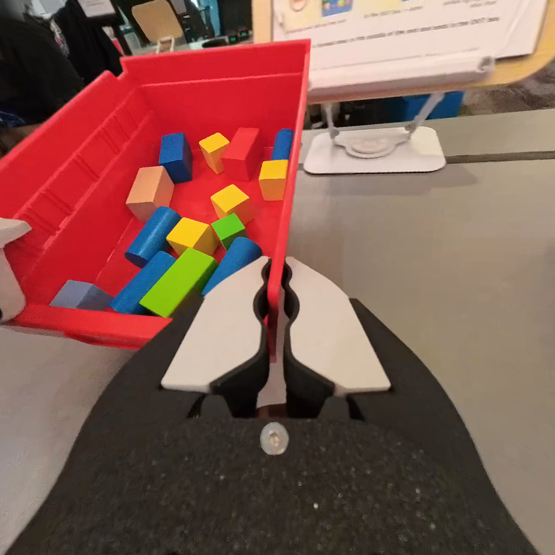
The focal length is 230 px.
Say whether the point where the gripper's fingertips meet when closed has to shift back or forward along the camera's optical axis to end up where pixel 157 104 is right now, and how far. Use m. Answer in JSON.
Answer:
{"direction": "forward", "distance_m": 0.143}

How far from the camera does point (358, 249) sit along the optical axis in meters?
0.289

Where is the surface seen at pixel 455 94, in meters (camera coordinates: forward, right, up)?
(1.548, 1.185, 1.218)

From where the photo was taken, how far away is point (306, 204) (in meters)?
0.363

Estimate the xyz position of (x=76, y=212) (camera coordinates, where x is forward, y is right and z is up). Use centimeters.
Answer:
(20.9, -18.0, 5.8)

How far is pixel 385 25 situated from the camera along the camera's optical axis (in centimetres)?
26.5

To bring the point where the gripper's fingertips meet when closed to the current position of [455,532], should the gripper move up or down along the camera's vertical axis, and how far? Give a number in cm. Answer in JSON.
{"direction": "down", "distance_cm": 5.1}

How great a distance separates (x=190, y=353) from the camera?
2.83 inches

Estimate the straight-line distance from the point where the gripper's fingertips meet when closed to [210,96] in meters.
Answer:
0.253

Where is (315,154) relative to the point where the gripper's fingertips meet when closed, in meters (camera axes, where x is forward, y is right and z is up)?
(0.308, 0.074, 0.229)

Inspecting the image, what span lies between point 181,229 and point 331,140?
1.266 ft

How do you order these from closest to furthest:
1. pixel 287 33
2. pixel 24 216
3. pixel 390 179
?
pixel 24 216, pixel 287 33, pixel 390 179

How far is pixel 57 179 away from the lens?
0.642 ft

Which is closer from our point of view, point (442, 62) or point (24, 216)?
point (24, 216)

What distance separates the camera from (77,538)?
0.037m

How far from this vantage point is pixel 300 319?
85mm

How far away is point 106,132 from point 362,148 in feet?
1.258

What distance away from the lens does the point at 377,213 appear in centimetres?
32.4

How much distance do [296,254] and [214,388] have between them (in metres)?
0.248

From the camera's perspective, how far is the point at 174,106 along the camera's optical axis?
0.286 meters

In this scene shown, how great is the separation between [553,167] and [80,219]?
0.582 m

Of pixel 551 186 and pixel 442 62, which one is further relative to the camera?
pixel 551 186

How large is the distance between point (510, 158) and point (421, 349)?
367 mm

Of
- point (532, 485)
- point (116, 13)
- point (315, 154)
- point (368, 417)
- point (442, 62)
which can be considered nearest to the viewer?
point (368, 417)

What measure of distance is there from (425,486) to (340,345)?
37mm

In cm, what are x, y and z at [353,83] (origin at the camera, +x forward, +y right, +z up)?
(28.0, 9.1, 23.3)

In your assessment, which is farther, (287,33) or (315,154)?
(315,154)
